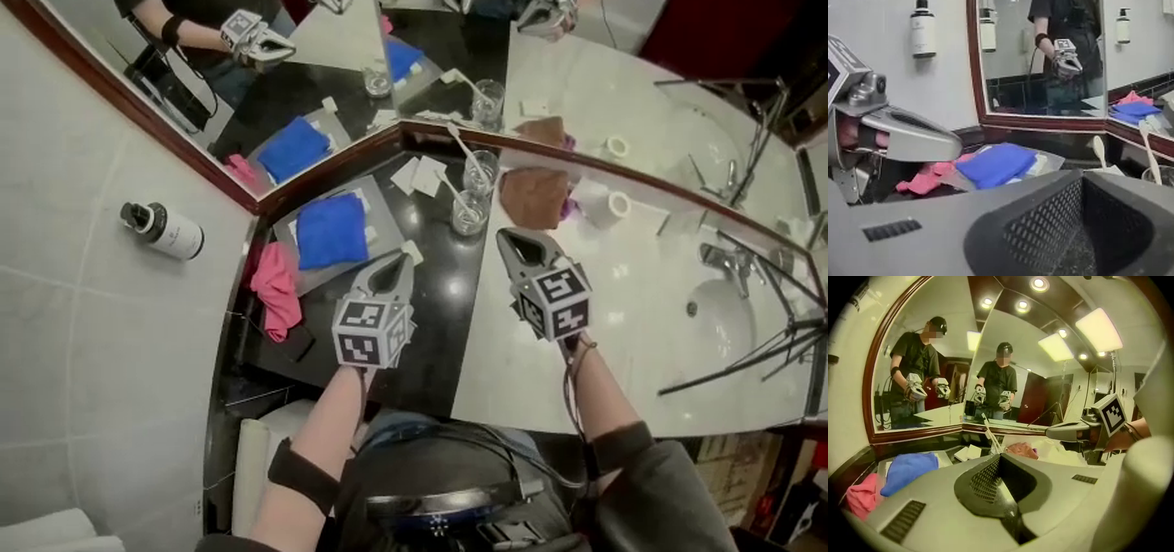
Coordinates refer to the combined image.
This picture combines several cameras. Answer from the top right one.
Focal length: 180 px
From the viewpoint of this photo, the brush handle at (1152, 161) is 261 mm away.
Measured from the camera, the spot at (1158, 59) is 749 mm away.
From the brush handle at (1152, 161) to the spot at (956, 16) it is 608 mm.
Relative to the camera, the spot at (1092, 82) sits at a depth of 387 mm.
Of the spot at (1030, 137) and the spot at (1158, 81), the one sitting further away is the spot at (1158, 81).
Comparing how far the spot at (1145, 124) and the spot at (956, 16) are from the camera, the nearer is the spot at (1145, 124).
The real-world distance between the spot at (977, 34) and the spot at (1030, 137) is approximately 334 mm.
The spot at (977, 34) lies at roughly 509 mm from the camera.
